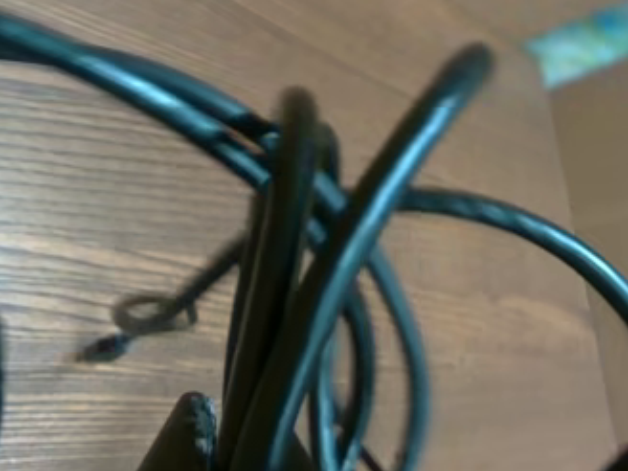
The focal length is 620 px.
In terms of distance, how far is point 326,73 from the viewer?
0.569 meters

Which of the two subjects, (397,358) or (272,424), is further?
(397,358)

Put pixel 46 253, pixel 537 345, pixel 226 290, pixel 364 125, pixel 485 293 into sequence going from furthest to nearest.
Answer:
1. pixel 537 345
2. pixel 485 293
3. pixel 364 125
4. pixel 226 290
5. pixel 46 253

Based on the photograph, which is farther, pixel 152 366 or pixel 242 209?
pixel 242 209

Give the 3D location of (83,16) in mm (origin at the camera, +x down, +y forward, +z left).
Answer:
(-144, 386, 151)

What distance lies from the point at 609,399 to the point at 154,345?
0.700 metres

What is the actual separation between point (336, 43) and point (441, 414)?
355mm

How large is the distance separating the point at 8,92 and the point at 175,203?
0.126 meters

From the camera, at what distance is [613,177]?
890 millimetres

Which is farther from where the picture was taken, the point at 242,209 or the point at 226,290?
the point at 242,209

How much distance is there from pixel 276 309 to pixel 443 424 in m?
0.549

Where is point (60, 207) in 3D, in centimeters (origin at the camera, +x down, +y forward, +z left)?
(-1.6, 34.8, 14.8)

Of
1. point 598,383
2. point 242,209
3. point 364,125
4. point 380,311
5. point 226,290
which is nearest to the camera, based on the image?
point 226,290

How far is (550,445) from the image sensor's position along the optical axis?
719 millimetres

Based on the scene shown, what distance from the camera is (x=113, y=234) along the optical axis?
371 millimetres

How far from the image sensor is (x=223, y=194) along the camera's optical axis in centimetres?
44.4

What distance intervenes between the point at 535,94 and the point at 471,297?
40.1 centimetres

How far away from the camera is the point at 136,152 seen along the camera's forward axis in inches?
15.61

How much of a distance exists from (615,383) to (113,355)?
73.1cm

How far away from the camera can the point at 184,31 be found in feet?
1.478

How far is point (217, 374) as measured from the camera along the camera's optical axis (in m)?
0.407

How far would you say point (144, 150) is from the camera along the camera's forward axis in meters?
0.401

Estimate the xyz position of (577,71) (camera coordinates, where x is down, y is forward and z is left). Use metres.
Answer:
(-0.240, 0.945, -0.380)
